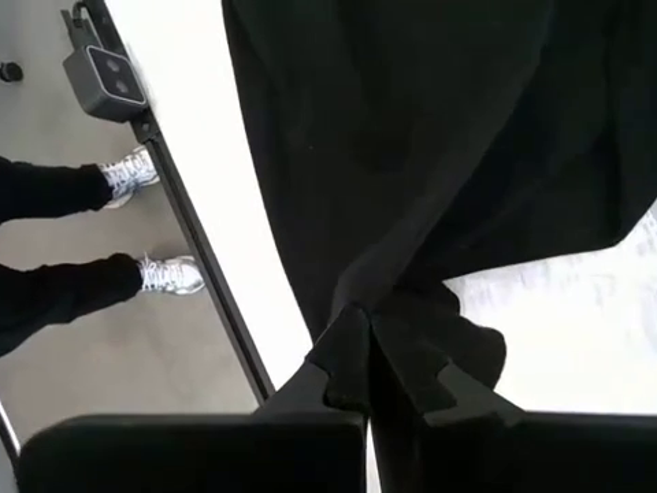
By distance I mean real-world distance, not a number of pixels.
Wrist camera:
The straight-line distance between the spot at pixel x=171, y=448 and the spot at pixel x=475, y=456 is 3 cm.
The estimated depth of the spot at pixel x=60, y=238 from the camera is 138 cm.
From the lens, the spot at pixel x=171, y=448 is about 3 cm away.
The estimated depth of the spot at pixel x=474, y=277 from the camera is 32 cm.
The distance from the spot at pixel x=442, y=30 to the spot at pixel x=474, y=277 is 17 cm.
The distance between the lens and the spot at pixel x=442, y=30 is 30 cm.
